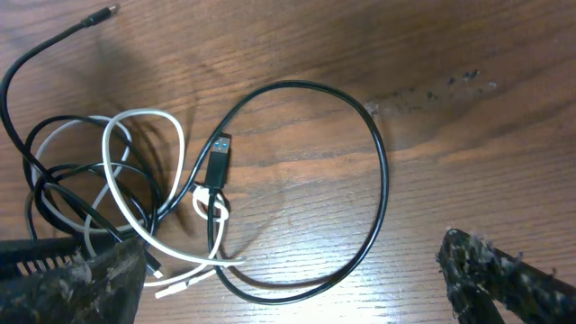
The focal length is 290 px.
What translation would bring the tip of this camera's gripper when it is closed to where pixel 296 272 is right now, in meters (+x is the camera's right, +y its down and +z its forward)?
(0.009, 0.048, 0.122)

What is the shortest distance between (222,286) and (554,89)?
263mm

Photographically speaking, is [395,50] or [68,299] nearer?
[68,299]

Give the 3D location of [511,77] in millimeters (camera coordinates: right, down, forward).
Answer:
(140, -51, 179)

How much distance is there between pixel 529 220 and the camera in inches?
6.97

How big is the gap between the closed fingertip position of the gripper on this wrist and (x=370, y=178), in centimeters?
12.4

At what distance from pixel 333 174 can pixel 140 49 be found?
0.197m

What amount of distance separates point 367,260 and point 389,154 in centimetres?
7.5

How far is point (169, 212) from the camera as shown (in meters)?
0.245

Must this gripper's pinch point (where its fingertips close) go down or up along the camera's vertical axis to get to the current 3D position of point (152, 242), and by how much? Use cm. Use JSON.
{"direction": "down", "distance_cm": 2.2}

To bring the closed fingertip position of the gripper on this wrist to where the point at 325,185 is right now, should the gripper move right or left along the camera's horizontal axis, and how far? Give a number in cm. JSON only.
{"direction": "right", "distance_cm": 2.9}

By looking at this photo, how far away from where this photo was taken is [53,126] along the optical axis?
280 millimetres

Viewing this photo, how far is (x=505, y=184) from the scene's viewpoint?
18.0 cm

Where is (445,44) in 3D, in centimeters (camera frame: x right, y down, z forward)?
(10.4, -7.6, 18.8)

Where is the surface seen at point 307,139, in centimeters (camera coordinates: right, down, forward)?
(1.6, -1.5, 21.3)

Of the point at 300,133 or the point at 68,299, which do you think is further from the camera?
the point at 300,133

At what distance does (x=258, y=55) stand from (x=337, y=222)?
0.138m

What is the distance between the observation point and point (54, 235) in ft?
0.915

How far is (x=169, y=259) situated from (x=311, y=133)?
6.30 inches

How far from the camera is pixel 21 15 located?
0.289 metres

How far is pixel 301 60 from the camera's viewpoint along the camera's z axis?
0.214 m

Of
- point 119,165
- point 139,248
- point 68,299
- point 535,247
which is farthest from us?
point 119,165

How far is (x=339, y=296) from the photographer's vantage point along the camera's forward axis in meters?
0.208

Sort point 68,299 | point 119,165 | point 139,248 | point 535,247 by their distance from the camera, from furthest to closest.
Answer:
point 119,165, point 535,247, point 139,248, point 68,299

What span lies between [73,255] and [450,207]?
0.869 ft

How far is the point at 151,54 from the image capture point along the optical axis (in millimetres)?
248

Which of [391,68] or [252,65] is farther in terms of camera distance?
[252,65]
